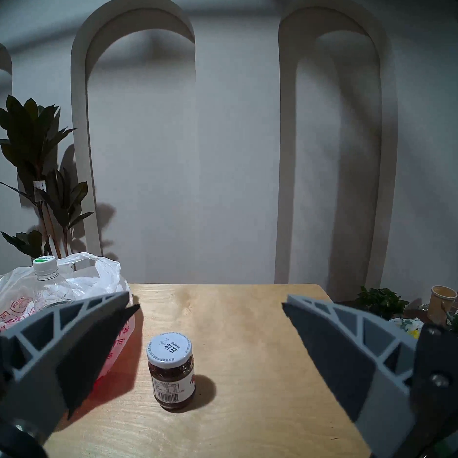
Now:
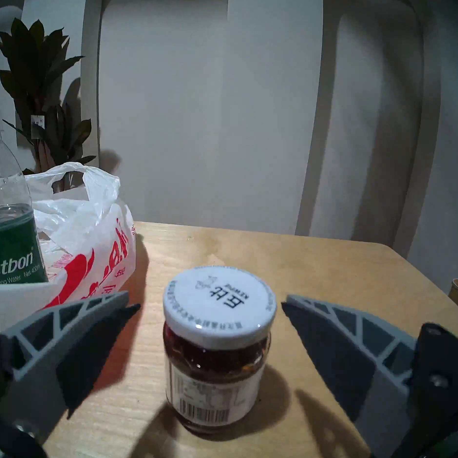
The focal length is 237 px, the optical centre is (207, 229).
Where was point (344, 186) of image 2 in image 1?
[316, 214]
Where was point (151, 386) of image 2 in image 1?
[147, 390]
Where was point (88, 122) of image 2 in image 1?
[85, 184]
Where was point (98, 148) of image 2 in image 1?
[94, 204]
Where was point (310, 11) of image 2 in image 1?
[268, 66]
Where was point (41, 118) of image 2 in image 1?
[43, 182]
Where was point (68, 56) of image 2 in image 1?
[61, 126]
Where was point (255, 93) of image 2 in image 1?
[226, 147]
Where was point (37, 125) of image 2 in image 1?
[39, 189]
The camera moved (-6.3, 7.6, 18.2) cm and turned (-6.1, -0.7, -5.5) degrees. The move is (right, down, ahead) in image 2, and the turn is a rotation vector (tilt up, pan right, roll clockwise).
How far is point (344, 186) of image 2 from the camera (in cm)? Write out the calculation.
In image 1: (316, 214)
Lens distortion: too large to triangulate
Depth ≈ 146.9 cm
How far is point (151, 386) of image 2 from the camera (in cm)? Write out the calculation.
In image 1: (147, 390)
Lens distortion: too large to triangulate
Depth ≈ 15.7 cm
